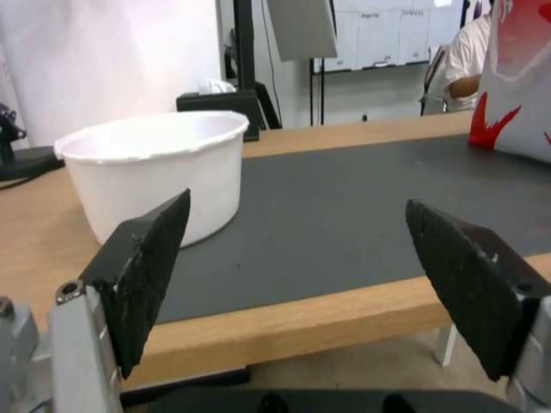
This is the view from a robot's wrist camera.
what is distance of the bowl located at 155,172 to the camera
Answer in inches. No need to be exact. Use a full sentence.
The bowl located at 155,172 appears at a camera distance of 11 inches.
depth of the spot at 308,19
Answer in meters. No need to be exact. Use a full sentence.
From the viewpoint of this photo, the spot at 308,19 is 1.76 meters away.
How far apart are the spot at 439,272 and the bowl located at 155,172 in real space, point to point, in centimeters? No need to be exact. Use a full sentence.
A straight line from the spot at 439,272 to the bowl located at 155,172 would be 24 centimeters long.
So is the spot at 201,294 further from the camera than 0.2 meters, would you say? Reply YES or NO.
YES
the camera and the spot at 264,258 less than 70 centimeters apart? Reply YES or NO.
YES
